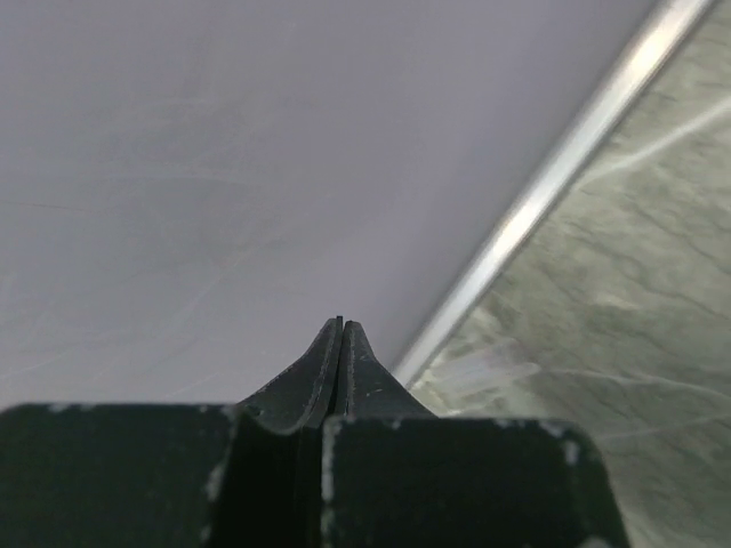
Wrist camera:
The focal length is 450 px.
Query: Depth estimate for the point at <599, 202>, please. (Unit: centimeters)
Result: 14.0
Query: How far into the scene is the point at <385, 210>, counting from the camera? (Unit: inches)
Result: 6.3
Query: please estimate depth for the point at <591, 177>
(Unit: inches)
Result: 5.6
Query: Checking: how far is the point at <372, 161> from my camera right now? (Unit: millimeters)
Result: 142
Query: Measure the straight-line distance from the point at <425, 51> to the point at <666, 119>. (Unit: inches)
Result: 2.8
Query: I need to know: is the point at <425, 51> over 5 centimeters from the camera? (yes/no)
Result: yes
